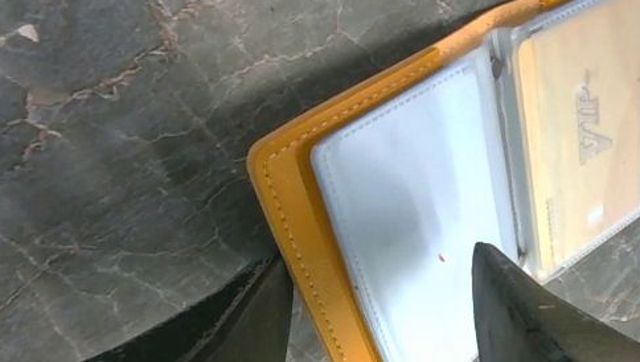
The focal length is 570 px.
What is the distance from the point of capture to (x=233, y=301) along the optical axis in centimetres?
10.4

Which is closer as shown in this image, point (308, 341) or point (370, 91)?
point (370, 91)

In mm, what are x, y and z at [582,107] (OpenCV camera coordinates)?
(82, -23, 171)

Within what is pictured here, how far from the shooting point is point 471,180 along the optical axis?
0.158m

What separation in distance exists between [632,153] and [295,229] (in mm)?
133

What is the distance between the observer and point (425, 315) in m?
0.159

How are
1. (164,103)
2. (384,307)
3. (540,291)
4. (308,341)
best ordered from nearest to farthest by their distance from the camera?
(540,291) → (164,103) → (384,307) → (308,341)

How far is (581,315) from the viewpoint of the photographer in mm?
90

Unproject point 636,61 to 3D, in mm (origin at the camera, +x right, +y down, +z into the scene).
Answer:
(104, -39, 176)

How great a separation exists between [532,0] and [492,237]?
0.231 ft

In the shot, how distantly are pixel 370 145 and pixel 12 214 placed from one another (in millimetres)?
77

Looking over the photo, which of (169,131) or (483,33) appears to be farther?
(483,33)

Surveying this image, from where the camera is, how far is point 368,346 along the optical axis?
15.2 centimetres

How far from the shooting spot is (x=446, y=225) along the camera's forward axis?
0.156m

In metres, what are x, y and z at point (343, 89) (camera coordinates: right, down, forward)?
(0.006, -0.023, 0.146)

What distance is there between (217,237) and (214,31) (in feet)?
0.164

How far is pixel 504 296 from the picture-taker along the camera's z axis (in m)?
0.102

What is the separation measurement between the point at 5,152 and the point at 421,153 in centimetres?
9.0

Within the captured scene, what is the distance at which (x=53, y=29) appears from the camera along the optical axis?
0.380 ft

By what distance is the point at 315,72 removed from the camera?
0.142 m

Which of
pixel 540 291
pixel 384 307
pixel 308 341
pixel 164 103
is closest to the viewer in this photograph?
pixel 540 291
